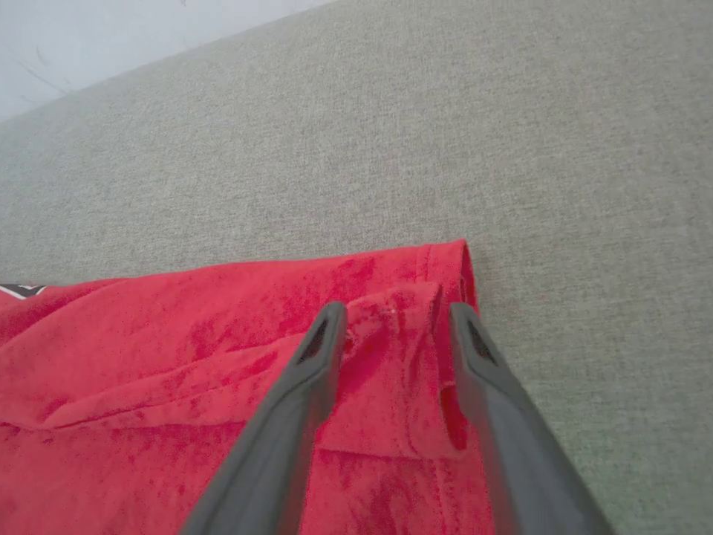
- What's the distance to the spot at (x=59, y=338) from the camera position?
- Around 185 millimetres
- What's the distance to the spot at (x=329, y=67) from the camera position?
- Around 243 millimetres
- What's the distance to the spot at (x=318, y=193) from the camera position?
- Around 191 millimetres
